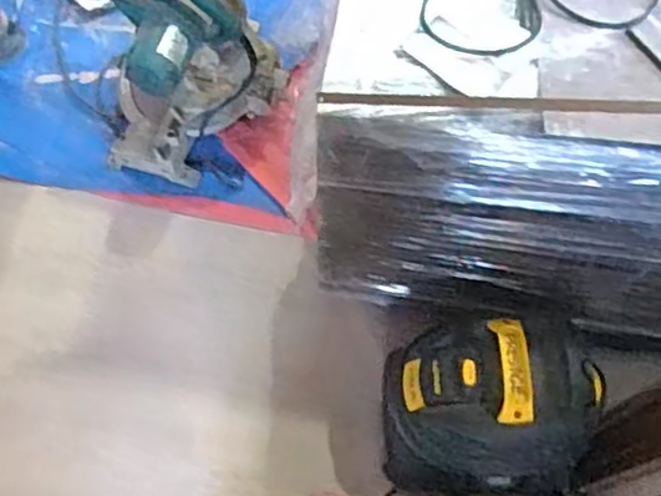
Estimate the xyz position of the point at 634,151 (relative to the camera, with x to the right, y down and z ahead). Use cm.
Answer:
(32.3, -10.4, 82.8)

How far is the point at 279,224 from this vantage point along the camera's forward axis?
1.602m

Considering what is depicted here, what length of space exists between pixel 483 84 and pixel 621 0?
264 mm

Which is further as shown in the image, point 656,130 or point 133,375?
point 133,375

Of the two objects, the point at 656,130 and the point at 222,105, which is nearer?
the point at 656,130

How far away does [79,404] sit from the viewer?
158.1 centimetres

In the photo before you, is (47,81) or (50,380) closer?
(50,380)

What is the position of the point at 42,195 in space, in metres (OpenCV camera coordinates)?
(-0.624, -0.114, 1.592)

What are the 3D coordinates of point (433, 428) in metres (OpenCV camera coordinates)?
(0.171, 0.301, 1.304)

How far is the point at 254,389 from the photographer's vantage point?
1502 millimetres

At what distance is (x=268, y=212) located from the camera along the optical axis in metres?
1.621

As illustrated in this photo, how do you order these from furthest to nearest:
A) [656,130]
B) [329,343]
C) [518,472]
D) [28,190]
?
[28,190] → [329,343] → [518,472] → [656,130]

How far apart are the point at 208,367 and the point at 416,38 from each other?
91.0 cm

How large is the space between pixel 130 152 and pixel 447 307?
0.752 m

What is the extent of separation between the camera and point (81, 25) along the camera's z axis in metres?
1.831

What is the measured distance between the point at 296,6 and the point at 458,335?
823mm

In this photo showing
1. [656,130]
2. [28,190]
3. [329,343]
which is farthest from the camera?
[28,190]

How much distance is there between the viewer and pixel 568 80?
2.806 ft

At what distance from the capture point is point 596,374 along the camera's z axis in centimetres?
119.0

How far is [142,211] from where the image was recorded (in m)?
1.614

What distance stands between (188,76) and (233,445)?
772 millimetres

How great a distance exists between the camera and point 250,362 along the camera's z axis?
1524 mm

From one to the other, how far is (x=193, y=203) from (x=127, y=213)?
0.146 metres
